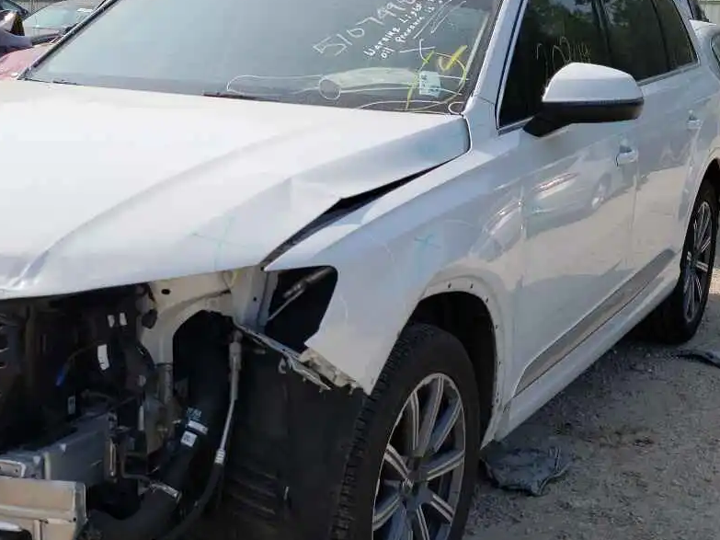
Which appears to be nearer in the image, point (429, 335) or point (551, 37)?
point (429, 335)

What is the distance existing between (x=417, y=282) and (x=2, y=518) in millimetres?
1173

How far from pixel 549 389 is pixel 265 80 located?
1.50 m

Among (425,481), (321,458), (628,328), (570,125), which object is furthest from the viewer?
(628,328)

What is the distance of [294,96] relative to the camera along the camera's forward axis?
3657mm

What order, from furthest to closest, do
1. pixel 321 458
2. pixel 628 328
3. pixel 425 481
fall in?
pixel 628 328 → pixel 425 481 → pixel 321 458

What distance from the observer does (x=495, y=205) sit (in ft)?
11.2

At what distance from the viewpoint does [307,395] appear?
8.89ft

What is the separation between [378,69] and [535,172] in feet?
1.96

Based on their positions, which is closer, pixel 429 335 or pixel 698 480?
pixel 429 335

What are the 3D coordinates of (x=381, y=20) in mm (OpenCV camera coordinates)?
(66, -826, 3906)

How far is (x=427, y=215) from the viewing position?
10.1 ft

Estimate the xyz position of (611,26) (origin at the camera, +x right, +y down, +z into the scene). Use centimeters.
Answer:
(102, -99, 486)

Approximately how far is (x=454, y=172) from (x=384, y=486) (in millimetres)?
901

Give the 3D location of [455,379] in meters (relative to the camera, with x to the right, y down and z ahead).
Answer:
(0.27, 0.31, 3.29)

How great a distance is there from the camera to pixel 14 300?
2.56 metres

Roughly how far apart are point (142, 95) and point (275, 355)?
4.62 feet

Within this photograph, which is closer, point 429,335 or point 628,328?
point 429,335

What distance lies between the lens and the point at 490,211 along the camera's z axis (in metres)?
3.39

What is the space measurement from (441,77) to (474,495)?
5.13 feet

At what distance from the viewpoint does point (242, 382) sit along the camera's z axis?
8.93ft

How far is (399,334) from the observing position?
2.97 meters

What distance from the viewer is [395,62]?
3755 millimetres
